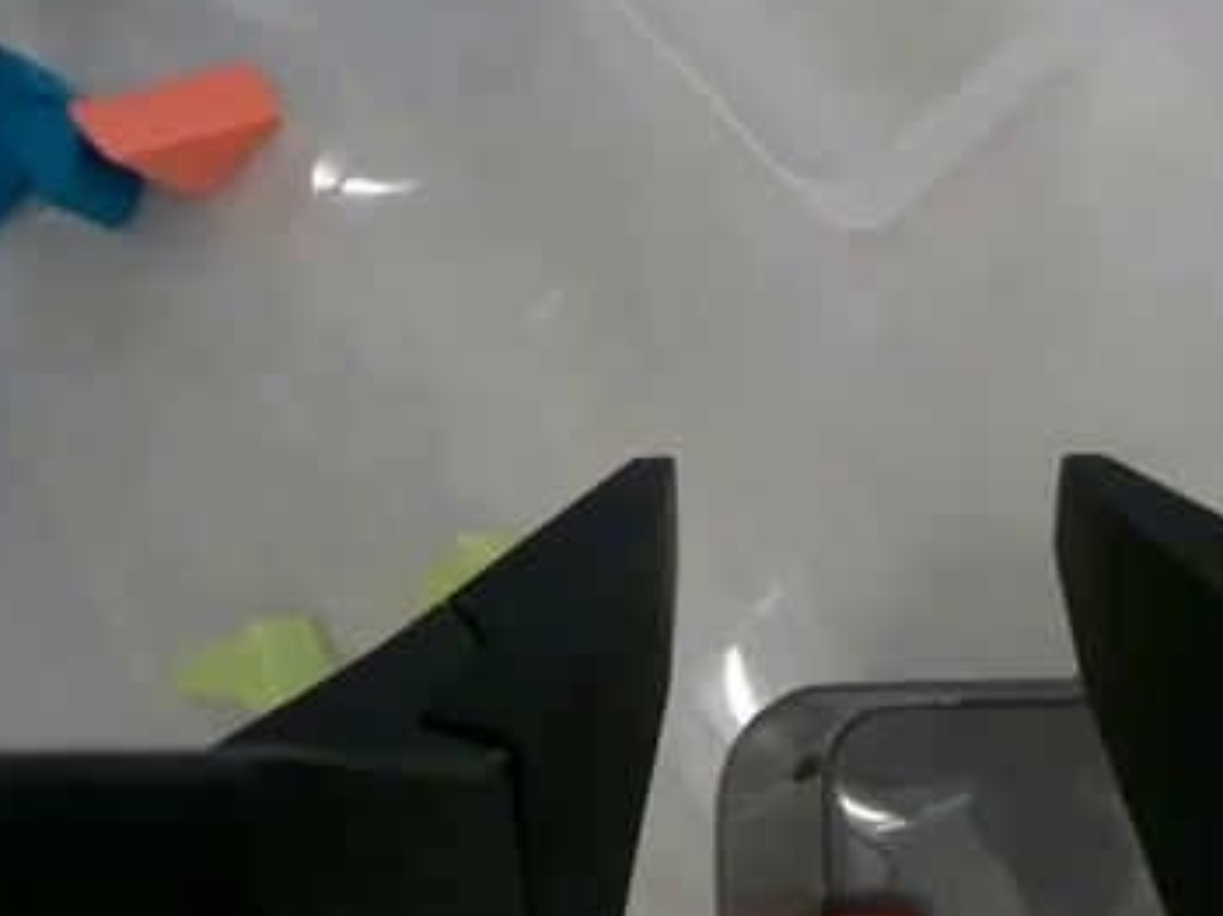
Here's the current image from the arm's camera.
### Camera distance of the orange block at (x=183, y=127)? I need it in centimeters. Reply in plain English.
The estimated depth of the orange block at (x=183, y=127) from the camera is 36.0 cm.

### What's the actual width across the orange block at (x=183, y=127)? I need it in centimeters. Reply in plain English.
Measured across, the orange block at (x=183, y=127) comes to 3.7 cm.

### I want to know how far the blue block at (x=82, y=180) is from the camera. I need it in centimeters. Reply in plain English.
The z-distance from the camera to the blue block at (x=82, y=180) is 36.6 cm.

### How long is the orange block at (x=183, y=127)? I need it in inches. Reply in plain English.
The estimated length of the orange block at (x=183, y=127) is 2.2 in.

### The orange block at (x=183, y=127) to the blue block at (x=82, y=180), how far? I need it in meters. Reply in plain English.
Measured point to point, the orange block at (x=183, y=127) and the blue block at (x=82, y=180) are 0.040 m apart.

